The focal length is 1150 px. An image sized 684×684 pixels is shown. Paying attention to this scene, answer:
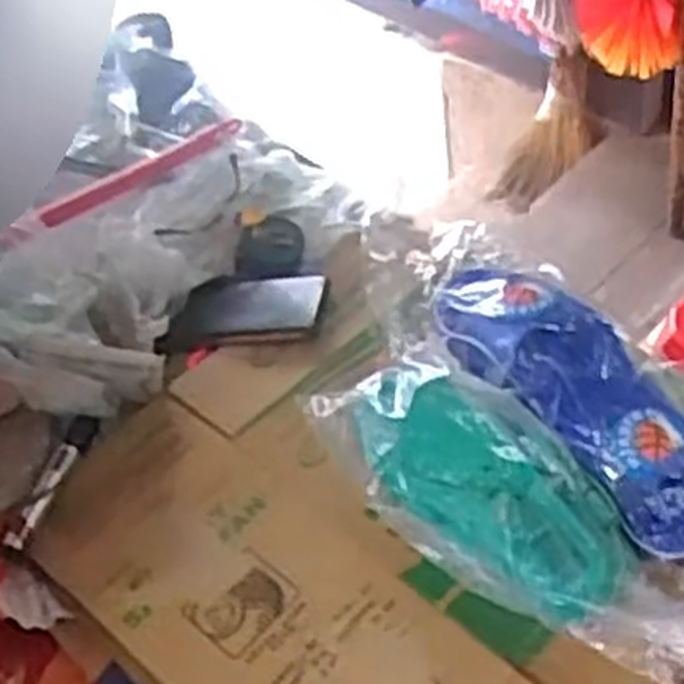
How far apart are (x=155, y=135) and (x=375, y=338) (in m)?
0.329

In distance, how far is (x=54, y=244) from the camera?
37.26 inches

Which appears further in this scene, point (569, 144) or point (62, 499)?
point (569, 144)

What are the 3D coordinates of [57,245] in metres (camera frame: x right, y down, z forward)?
(-0.229, -0.078, 0.950)

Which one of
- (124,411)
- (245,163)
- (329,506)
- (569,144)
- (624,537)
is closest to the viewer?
(624,537)

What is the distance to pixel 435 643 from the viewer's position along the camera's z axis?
0.747m

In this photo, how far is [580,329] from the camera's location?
0.821 metres

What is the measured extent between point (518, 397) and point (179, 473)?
0.865ft

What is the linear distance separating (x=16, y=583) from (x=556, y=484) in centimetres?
38.6

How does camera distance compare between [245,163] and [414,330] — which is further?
[245,163]

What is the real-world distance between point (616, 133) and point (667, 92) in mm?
136

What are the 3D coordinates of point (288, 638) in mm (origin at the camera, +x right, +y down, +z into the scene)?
(-35, 197, 769)

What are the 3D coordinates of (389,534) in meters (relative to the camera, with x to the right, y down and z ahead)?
(0.034, 0.135, 0.807)

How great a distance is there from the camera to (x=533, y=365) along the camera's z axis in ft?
2.646

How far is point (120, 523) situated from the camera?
0.854 meters

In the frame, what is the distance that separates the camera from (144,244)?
3.202ft

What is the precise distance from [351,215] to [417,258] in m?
0.142

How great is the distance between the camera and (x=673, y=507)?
75.4cm

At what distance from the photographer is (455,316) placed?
85.5 centimetres

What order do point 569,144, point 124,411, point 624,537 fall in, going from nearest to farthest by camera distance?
point 624,537
point 124,411
point 569,144

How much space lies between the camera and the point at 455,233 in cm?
91.7

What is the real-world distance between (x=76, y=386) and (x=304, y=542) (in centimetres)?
22.1

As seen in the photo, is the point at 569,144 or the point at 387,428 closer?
the point at 387,428
